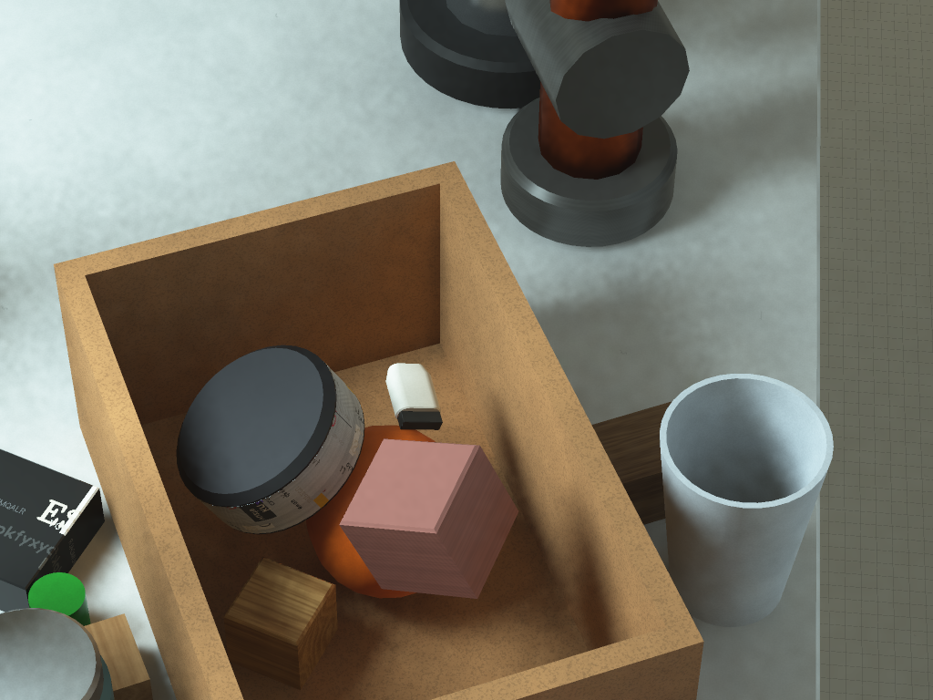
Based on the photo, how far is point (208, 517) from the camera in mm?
1281

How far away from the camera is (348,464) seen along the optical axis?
1.19m

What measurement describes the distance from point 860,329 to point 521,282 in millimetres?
873

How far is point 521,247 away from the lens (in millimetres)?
1405

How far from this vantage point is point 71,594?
1220 mm

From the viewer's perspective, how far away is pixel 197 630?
1.10m

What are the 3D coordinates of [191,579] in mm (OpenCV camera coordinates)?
(-116, 97, 1113)

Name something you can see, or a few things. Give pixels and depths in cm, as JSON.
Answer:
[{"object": "plug", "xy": [414, 397], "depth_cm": 122.7}, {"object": "cup", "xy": [744, 463], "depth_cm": 124.1}]

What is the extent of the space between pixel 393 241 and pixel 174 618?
246mm

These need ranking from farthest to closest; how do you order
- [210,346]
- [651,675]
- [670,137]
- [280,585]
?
1. [670,137]
2. [210,346]
3. [280,585]
4. [651,675]

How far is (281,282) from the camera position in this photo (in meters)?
1.28

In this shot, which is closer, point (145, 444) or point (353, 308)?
point (145, 444)

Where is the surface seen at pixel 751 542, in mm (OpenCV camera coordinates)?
(128, 86, 1180)

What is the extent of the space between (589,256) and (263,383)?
0.26 metres

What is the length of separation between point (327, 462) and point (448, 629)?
0.11 metres

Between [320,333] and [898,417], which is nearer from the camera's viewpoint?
[320,333]

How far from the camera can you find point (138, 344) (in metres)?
1.27

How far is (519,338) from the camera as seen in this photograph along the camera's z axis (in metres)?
1.20
